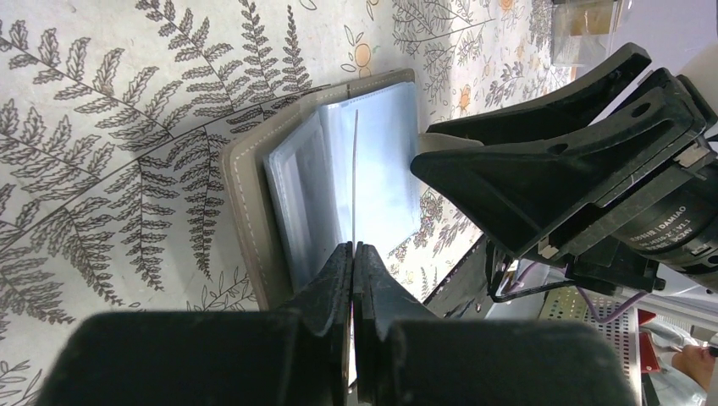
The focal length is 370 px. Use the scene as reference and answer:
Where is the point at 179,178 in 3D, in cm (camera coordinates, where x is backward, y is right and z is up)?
(-12.3, -6.1, 1.0)

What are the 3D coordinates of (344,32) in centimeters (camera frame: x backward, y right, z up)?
(-16.9, -0.8, 8.2)

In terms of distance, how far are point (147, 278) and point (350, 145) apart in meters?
0.100

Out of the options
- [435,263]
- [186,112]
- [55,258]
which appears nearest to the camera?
[55,258]

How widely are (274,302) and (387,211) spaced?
96mm

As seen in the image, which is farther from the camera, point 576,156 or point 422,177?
point 422,177

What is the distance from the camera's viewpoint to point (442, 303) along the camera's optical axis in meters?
0.335

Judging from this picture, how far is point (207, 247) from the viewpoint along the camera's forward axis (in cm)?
13.6

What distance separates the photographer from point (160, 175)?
11.7cm

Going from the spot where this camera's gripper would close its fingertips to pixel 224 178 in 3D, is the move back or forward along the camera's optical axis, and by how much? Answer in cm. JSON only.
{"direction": "back", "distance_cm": 4.0}

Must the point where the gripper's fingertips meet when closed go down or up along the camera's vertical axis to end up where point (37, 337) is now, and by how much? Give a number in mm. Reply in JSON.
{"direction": "down", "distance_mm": 17}

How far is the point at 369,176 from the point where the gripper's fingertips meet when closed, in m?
0.053

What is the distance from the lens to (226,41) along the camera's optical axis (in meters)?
0.126

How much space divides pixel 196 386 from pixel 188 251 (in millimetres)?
112

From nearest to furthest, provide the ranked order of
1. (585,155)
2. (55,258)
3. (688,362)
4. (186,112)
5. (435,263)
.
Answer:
(55,258)
(186,112)
(585,155)
(435,263)
(688,362)

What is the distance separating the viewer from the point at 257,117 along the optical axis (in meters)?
0.142

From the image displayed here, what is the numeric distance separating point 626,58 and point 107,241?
23.8 cm

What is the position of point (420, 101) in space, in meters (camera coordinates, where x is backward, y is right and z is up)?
(-0.235, 0.038, 0.068)

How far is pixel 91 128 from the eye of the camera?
10.0 cm

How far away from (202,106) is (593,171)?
0.167m

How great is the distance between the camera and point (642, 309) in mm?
745

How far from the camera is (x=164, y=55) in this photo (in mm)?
111

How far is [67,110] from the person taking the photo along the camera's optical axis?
0.095 metres

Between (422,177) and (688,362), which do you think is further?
(688,362)

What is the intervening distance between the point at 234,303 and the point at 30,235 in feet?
0.241

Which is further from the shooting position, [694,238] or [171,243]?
[694,238]

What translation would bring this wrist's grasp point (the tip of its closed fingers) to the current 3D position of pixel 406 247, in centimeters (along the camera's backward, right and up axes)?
(-11.2, 3.5, -1.0)
